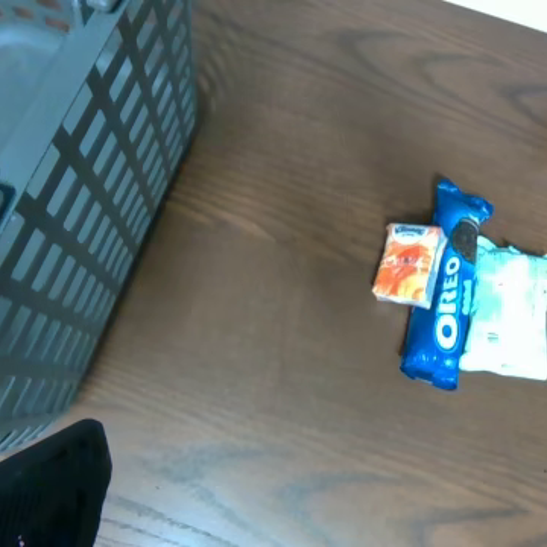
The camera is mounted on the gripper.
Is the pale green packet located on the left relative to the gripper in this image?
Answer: No
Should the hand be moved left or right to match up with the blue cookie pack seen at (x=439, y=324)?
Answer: Right
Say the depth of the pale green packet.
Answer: Approximately 45.4 cm
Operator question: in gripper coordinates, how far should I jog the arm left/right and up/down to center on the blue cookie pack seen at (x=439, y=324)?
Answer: Right 8.8 cm, down 16.1 cm
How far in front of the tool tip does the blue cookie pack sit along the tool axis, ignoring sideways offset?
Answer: Approximately 30.3 cm
